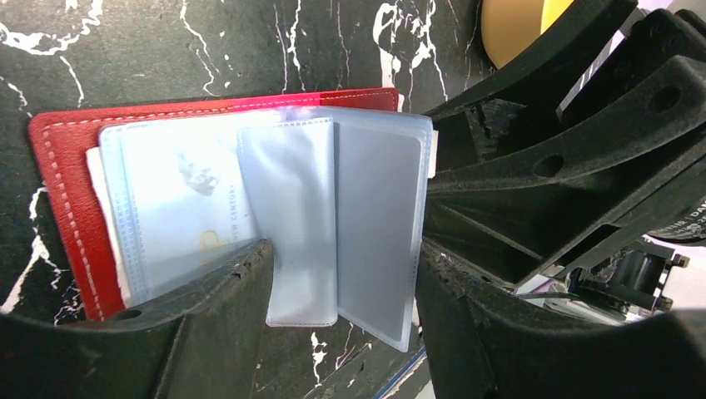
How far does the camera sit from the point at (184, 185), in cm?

12.3 centimeters

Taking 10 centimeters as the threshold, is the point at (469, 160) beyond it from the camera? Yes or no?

yes

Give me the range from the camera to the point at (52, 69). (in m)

0.095 meters

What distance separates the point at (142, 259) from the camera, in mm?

120 millimeters

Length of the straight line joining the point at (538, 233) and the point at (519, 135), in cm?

4.8 centimeters

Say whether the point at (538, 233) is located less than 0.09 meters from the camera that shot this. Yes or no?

no

